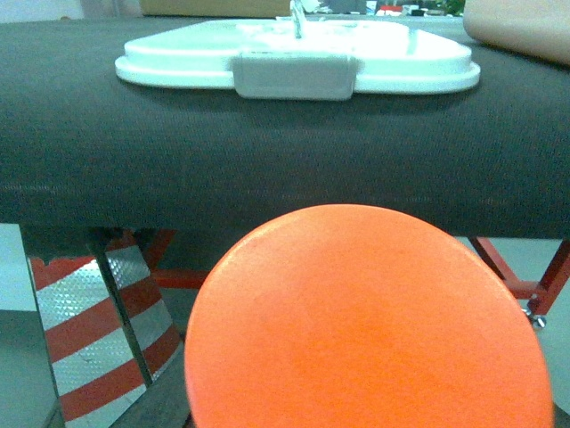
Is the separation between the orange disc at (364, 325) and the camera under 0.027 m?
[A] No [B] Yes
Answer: [A] No
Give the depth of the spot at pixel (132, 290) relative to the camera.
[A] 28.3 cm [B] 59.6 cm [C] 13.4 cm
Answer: [B] 59.6 cm
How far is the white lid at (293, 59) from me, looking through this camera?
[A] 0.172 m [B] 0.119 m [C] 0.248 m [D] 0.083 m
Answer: [A] 0.172 m
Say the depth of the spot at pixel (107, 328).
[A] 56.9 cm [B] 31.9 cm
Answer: [A] 56.9 cm
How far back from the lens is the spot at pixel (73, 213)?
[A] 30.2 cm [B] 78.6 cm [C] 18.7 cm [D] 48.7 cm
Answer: [C] 18.7 cm
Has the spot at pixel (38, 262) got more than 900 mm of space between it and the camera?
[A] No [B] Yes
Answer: [A] No
